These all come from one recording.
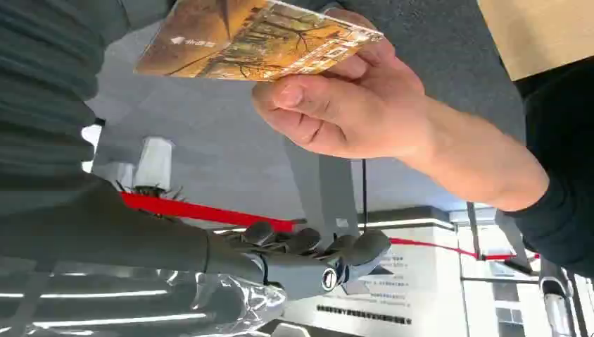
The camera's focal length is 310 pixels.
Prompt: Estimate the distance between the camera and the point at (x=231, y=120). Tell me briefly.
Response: Somewhere near 7.3 ft.

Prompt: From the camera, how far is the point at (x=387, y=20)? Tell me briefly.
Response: Approximately 4.2 ft.

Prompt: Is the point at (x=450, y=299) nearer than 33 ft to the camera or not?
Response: Yes.

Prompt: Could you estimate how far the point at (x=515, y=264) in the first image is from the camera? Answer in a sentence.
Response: It's roughly 8.9 ft from the lens.

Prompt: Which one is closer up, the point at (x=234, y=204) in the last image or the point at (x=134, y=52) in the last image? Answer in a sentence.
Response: The point at (x=134, y=52) in the last image is in front.

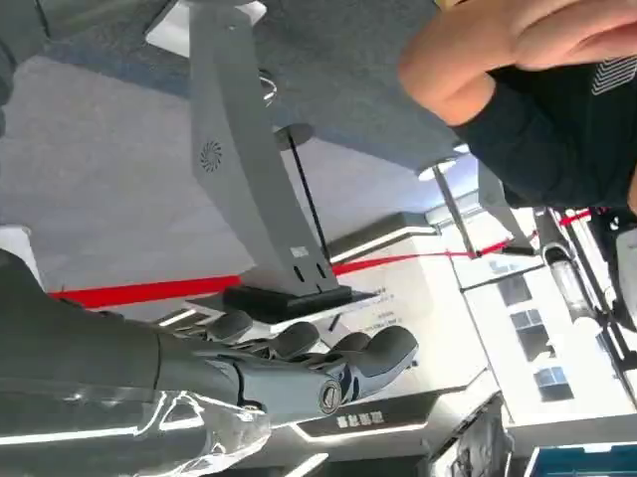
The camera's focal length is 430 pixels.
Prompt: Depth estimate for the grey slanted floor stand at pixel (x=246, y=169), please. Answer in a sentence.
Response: It's about 3.8 ft away.

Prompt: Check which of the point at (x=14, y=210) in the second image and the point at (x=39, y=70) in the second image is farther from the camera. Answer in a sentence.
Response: It's the point at (x=14, y=210) in the second image.

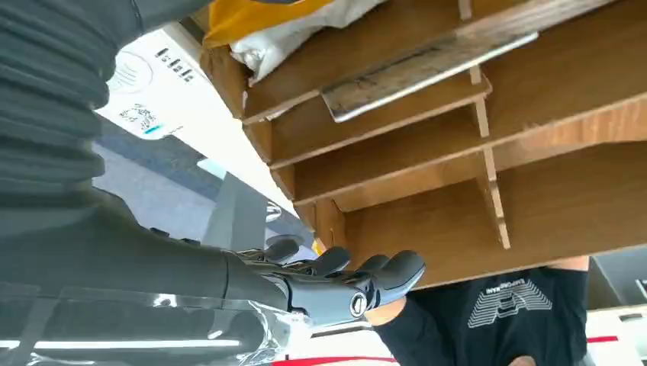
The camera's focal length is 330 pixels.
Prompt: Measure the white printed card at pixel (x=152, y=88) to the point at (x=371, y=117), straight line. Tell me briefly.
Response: Around 0.4 ft, point to point.

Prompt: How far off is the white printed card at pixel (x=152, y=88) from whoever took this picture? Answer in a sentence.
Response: It's about 0.6 ft away.

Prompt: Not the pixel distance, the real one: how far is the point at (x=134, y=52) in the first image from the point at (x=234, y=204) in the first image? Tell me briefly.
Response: 11.6 ft

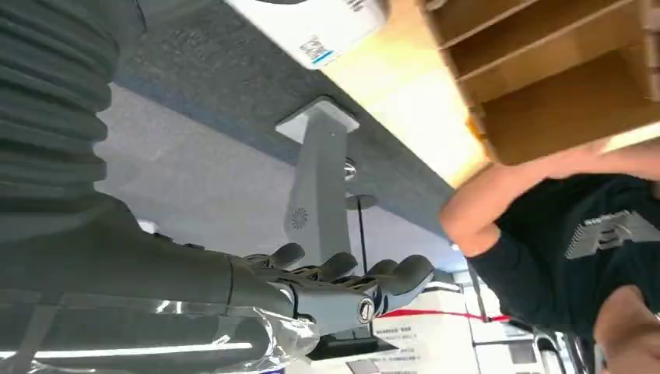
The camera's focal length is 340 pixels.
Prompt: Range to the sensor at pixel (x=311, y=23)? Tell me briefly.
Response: About 0.8 ft from the camera.

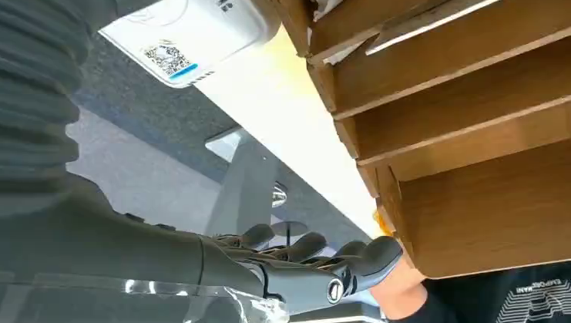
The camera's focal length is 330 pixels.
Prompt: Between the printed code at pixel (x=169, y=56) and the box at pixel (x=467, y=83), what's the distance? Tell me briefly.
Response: Just about 0.5 ft.

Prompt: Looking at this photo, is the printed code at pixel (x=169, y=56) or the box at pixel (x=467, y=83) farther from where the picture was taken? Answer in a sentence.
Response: The farther one is the printed code.

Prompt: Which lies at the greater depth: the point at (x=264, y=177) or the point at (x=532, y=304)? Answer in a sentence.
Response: My answer is the point at (x=264, y=177).

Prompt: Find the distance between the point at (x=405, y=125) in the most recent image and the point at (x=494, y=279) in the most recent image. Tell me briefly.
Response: Close to 2.2 ft.

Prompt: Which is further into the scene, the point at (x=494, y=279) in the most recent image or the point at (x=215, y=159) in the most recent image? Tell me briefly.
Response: Probably the point at (x=215, y=159) in the most recent image.

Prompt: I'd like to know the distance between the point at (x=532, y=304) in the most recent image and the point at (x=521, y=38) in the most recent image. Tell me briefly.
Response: Close to 2.5 ft.

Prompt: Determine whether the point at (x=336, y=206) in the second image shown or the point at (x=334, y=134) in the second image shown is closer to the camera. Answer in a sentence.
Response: That's the point at (x=334, y=134) in the second image shown.

